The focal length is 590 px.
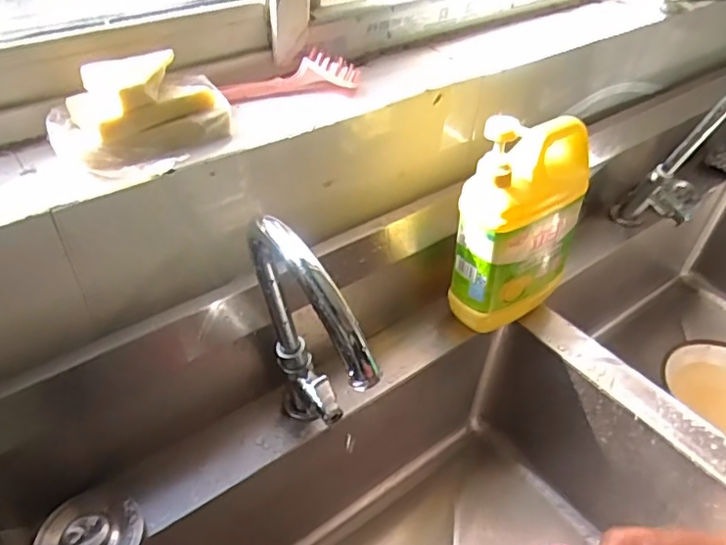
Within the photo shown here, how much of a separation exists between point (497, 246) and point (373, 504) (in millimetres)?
378

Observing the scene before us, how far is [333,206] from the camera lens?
619mm

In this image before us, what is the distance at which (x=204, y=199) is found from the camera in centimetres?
51.6

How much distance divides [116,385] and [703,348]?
2.806ft

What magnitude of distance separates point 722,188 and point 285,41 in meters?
0.812

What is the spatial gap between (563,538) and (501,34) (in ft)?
2.116

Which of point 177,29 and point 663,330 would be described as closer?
point 177,29

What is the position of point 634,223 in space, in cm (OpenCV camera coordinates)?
(40.1, -7.2, 87.3)

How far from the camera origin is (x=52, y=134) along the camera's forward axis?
46.0 cm

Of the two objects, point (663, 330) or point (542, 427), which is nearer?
point (542, 427)

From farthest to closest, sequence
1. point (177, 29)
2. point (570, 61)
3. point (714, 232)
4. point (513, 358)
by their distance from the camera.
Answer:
point (714, 232)
point (513, 358)
point (570, 61)
point (177, 29)

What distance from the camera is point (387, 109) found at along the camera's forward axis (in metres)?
0.579

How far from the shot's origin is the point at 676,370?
0.940m

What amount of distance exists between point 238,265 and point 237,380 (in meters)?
0.117

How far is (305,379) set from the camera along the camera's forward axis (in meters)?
0.552

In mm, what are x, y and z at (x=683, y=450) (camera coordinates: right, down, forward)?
(320, 178, 583)

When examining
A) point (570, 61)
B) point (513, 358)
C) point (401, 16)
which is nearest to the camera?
point (401, 16)

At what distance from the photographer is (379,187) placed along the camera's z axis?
0.658 meters

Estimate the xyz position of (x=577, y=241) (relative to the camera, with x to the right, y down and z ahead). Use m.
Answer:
(0.311, -0.045, 0.855)

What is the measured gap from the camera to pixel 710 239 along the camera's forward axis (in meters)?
1.053

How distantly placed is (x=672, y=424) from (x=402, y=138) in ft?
1.338

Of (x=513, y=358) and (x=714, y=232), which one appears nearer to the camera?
(x=513, y=358)

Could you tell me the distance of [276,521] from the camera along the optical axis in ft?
2.365
